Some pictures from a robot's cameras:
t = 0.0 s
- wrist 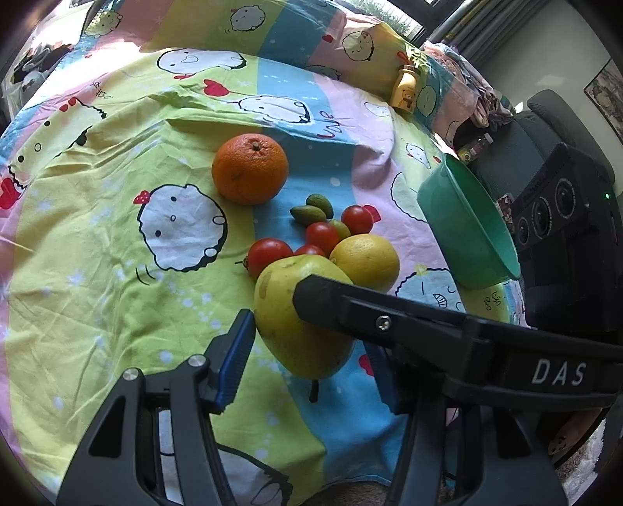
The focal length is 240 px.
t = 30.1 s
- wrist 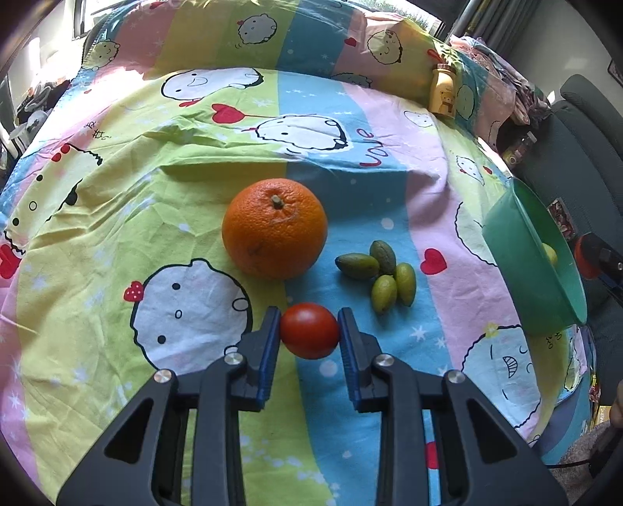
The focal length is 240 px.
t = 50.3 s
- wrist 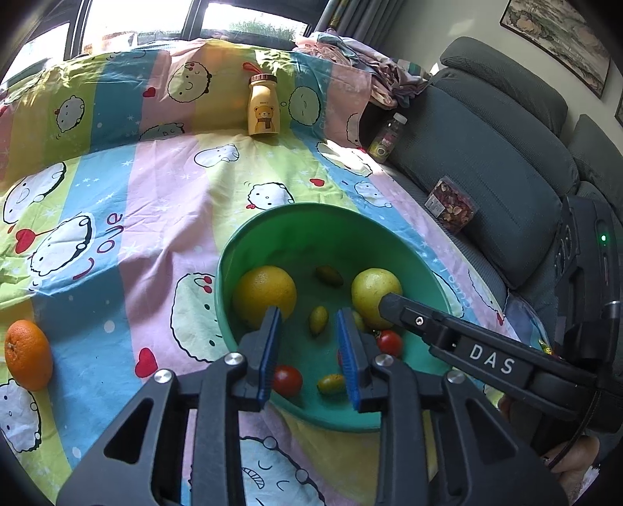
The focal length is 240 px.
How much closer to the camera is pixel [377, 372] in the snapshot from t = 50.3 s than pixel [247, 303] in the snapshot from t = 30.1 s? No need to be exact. 7 centimetres
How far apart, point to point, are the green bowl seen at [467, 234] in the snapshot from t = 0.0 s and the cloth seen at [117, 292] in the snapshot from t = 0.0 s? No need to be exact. About 31 centimetres
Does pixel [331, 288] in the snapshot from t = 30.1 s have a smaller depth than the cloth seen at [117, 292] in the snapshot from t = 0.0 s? No
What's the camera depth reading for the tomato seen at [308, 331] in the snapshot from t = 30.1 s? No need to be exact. About 11 centimetres
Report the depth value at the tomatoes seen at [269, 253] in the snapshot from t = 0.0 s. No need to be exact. About 16 centimetres
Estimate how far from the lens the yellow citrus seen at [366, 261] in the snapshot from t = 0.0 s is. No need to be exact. About 17 centimetres
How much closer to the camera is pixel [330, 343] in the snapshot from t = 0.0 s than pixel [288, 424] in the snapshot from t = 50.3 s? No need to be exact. 5 centimetres
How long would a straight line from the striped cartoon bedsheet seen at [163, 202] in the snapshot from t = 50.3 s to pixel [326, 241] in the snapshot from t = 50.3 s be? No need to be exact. About 21 centimetres
